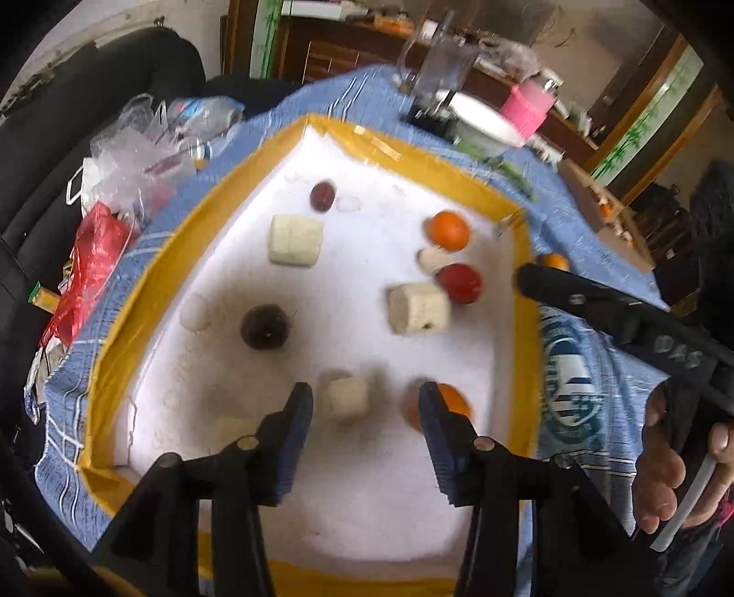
**distance from camera to the yellow-rimmed tray at 521,294? Answer in inches. Digits only.**
5.3

**Work out whether the pale chunk at 345,398 or the point at 294,78 is the more distant one.**
point at 294,78

**Which one is more in the foreground, the point at 356,506 or the point at 272,232?**
point at 356,506

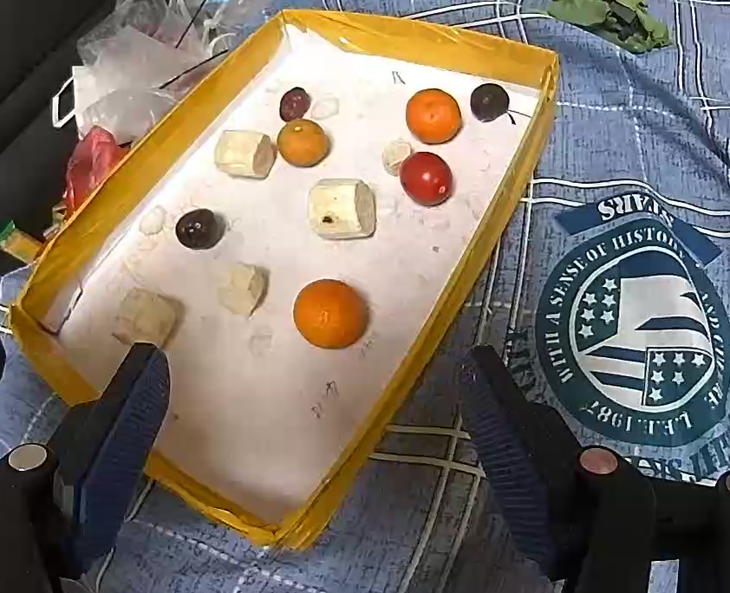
**distance from camera to the pale chunk at 146,317? Answer in inches. Digits only.**
10.9

**Which one is more in the foreground, the point at 492,31 or the yellow-rimmed tray at 518,174?**
yellow-rimmed tray at 518,174

